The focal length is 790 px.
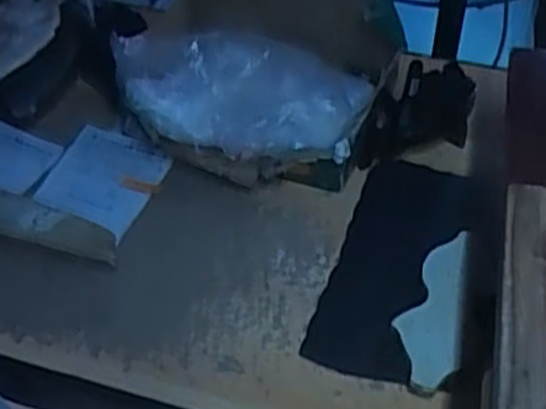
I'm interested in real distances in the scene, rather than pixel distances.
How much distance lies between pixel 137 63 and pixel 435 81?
365mm

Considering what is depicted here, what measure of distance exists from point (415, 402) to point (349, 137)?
305mm

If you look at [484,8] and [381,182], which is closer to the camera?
[381,182]

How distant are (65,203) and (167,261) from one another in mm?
153

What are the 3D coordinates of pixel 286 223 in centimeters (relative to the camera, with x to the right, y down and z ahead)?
(1.5, 2.1, 88.7)

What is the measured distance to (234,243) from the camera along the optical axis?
0.867 m

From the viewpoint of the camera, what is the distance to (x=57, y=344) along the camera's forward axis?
0.787 m

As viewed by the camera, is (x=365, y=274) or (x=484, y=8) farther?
(x=484, y=8)

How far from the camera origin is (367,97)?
0.967m

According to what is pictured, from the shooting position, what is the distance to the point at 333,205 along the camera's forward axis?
0.914 m

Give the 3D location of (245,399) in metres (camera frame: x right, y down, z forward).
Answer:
(-0.026, 0.185, 0.749)

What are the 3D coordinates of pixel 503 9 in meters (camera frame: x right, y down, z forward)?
(0.346, -0.293, 1.187)

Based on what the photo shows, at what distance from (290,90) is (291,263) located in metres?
0.214

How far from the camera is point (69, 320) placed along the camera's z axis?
805mm

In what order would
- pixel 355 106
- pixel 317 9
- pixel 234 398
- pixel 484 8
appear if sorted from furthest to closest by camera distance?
pixel 484 8 → pixel 317 9 → pixel 355 106 → pixel 234 398

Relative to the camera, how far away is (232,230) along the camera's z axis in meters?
0.881

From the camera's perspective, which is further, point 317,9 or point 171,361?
point 317,9

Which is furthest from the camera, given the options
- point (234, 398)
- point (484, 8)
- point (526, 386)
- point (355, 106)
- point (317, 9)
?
point (484, 8)

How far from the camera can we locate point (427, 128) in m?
0.958

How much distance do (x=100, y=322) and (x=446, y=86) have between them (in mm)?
500

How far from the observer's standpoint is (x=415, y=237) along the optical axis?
0.879 m

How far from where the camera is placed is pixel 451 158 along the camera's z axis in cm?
97.3

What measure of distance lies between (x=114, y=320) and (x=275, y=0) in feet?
1.643
